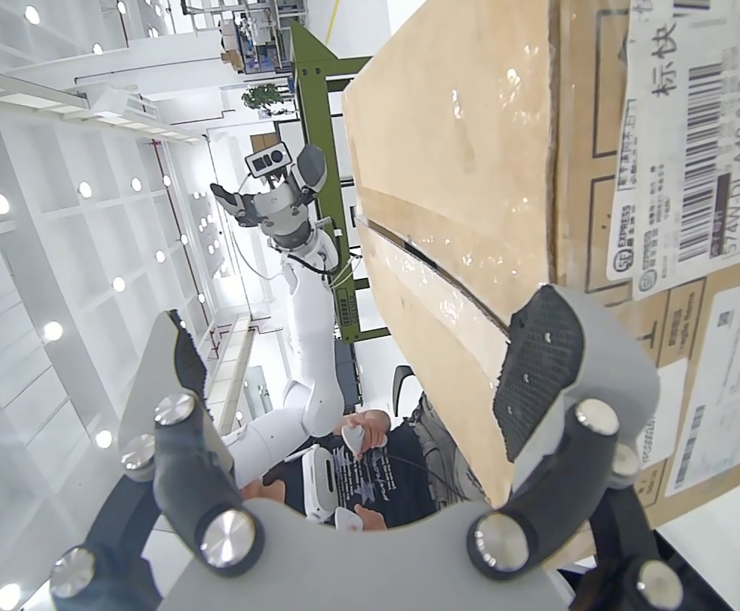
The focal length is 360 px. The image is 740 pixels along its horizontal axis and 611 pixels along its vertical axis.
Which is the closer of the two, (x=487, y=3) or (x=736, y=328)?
(x=487, y=3)

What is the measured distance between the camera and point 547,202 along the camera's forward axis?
0.094 metres

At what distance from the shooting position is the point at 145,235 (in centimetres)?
628.8

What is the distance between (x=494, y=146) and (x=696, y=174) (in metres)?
0.058

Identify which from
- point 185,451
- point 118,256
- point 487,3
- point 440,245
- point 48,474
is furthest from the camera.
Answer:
point 118,256

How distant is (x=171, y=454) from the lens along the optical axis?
0.237 feet

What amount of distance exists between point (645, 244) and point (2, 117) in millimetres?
6226

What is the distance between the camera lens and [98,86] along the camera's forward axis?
15.243ft

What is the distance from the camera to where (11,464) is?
375.2 cm

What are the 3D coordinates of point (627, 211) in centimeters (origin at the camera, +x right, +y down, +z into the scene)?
(7.0, -2.6, 9.3)

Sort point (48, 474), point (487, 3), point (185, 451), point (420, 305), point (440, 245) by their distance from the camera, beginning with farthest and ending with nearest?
point (48, 474)
point (420, 305)
point (440, 245)
point (487, 3)
point (185, 451)

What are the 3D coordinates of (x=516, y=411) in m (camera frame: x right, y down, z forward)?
(0.038, 0.028, 0.094)

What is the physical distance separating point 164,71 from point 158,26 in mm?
1294

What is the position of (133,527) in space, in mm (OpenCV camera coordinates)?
(-48, 45, 71)

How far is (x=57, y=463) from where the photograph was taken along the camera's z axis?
168.24 inches

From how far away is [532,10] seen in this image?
0.079 metres

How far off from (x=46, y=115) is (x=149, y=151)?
226.4 cm

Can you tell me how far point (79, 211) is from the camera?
4905 millimetres

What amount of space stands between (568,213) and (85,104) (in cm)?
649.1

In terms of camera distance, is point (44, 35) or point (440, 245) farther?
point (44, 35)

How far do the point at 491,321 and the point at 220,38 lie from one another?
639.4 cm

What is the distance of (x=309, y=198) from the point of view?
1.598 feet

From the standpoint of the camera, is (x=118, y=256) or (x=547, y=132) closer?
(x=547, y=132)
